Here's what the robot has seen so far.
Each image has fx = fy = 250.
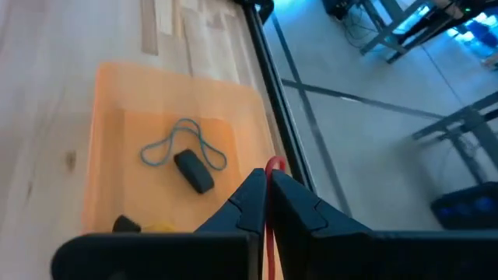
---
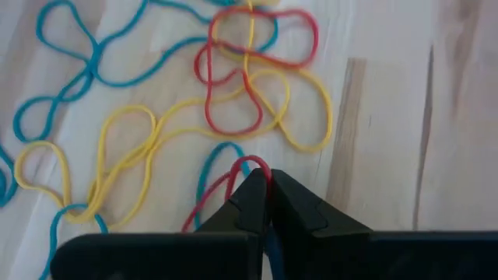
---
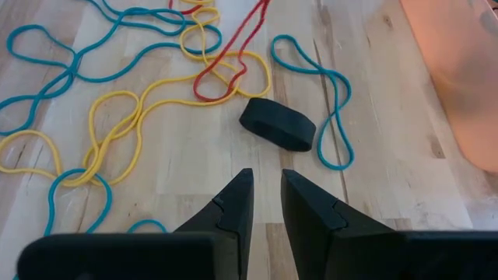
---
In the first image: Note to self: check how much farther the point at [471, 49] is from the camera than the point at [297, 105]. About 2.54 meters
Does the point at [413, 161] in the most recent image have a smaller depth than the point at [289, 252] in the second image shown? No
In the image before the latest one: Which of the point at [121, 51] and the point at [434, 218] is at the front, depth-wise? The point at [434, 218]
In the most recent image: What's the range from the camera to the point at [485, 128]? About 0.18 meters
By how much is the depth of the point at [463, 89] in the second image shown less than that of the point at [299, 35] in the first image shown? 2.39 meters
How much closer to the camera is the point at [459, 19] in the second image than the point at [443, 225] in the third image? 0.03 meters
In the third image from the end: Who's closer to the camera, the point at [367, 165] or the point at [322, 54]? The point at [367, 165]
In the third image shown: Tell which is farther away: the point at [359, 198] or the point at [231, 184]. The point at [359, 198]
